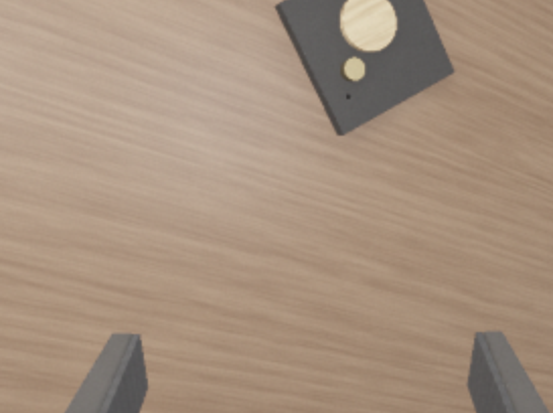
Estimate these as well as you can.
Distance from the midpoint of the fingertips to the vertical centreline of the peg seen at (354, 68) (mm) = 182
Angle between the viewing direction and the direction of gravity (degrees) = 17
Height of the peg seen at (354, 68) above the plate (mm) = 11
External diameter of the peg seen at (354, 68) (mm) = 18
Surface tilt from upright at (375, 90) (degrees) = 90
